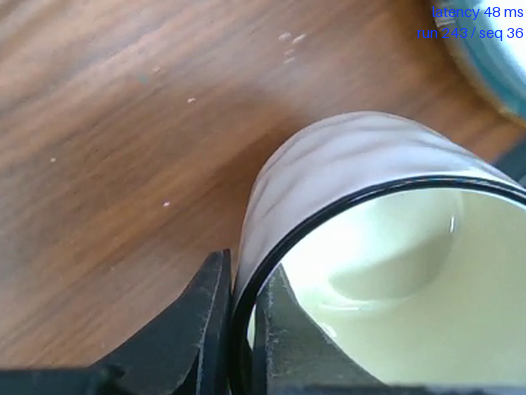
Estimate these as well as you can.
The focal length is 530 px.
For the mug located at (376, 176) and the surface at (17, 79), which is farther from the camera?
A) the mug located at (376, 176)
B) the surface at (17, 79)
B) the surface at (17, 79)
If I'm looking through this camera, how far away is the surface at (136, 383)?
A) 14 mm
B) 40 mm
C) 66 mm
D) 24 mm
C) 66 mm
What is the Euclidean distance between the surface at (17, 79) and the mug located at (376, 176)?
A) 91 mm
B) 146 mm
B) 146 mm
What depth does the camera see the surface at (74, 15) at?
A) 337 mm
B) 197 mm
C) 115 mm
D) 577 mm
B) 197 mm
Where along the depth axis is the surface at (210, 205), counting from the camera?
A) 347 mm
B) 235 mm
B) 235 mm
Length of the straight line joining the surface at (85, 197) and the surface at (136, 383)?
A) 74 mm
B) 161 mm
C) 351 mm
B) 161 mm
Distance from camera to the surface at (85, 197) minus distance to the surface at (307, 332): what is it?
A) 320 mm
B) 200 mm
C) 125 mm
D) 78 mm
C) 125 mm
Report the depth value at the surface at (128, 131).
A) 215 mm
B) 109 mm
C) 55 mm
A) 215 mm
